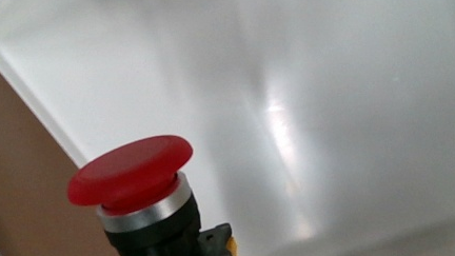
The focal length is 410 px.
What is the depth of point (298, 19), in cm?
20.4
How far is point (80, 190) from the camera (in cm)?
11.5
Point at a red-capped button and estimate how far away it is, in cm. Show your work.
Position in the image: (133, 176)
Edge pixels: (71, 202), (192, 152)
Span in the image = √((192 - 71)² + (202 - 152)²) = 131 px
Physical span ≈ 3.7 cm
Distance from the camera = focal length × physical span / span in the image = 410 × 3.7 / 131 = 11.6 cm
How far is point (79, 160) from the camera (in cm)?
25.1
